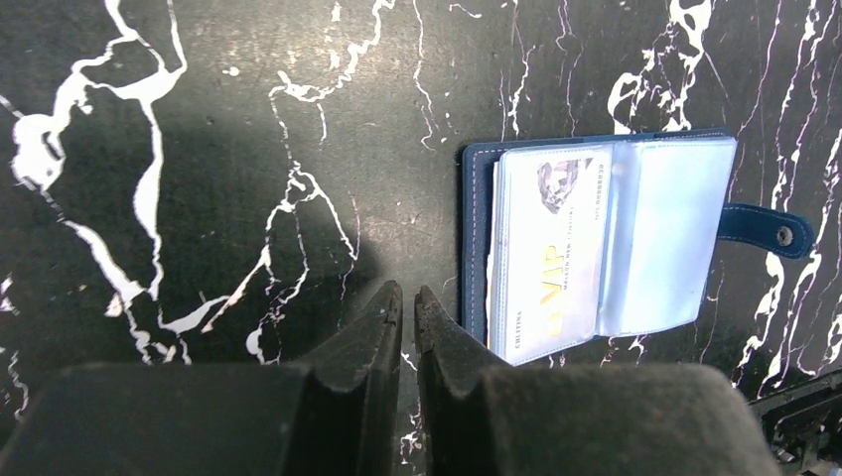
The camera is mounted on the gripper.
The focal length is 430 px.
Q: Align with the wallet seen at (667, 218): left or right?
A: I'd say right.
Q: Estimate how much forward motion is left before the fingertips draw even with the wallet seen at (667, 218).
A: That'd be 0.056 m.
